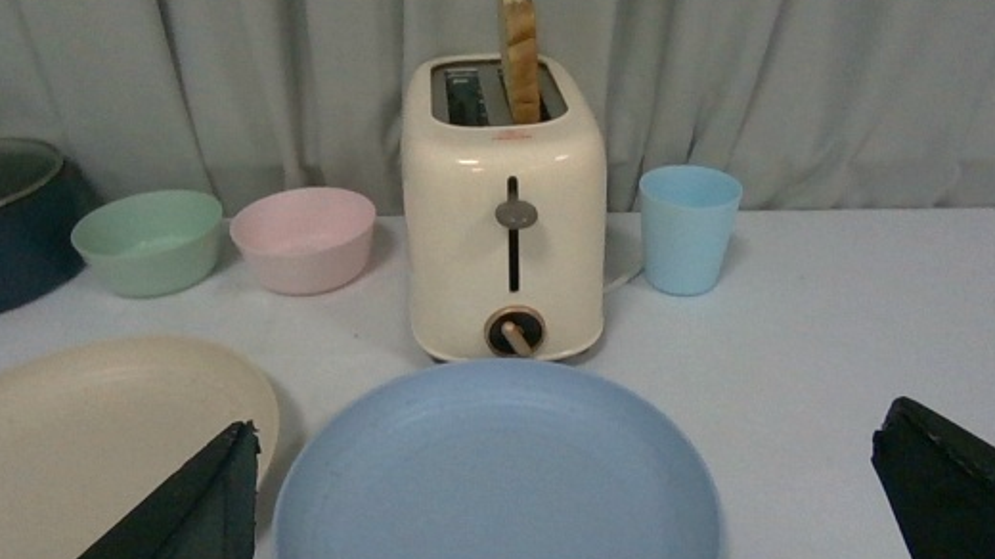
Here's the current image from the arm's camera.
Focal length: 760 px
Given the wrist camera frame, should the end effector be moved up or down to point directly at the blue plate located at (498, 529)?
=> down
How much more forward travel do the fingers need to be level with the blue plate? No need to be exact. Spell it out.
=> twenty centimetres
